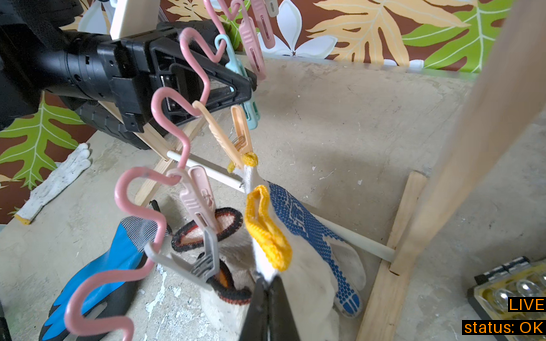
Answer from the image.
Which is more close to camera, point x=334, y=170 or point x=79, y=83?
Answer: Point x=79, y=83 is closer.
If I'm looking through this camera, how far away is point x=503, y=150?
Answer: It's 6.6 centimeters away.
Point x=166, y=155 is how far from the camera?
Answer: Point x=166, y=155 sits about 41.6 centimeters away.
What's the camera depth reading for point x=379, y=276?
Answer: About 24.2 centimeters from the camera.
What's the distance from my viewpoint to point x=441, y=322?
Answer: Approximately 22.0 centimeters.
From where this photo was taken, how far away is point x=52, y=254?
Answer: Somewhere near 40.8 centimeters.
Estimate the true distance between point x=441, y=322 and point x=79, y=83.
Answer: roughly 40.8 centimeters
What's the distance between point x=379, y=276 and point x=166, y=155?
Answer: About 40.3 centimeters, straight-line.
